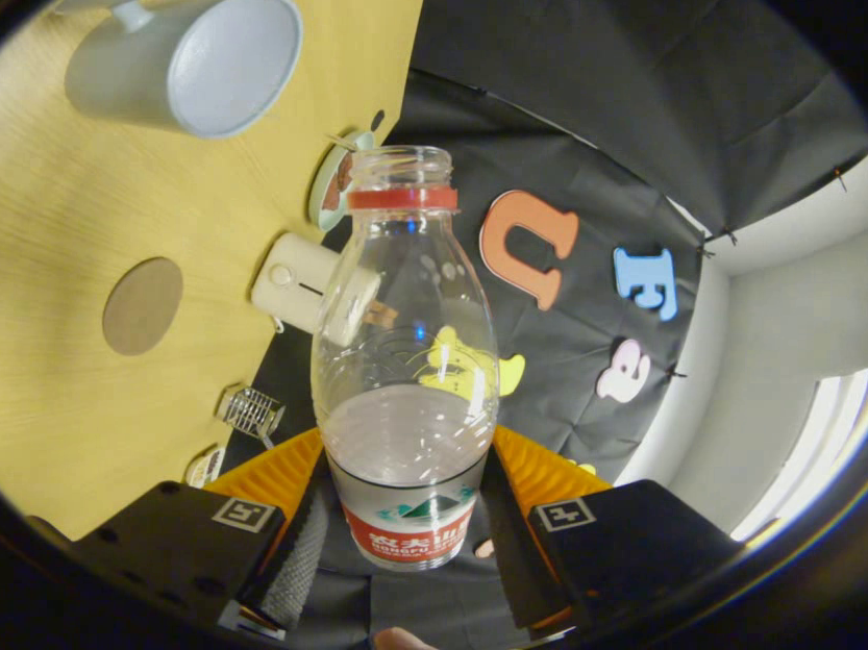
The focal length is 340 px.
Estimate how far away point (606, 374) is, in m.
0.965
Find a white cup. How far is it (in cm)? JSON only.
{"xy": [200, 94], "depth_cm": 7.7}
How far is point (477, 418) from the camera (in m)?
0.096
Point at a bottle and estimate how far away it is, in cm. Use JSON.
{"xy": [403, 367], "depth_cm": 9.0}
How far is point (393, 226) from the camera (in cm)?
9.7
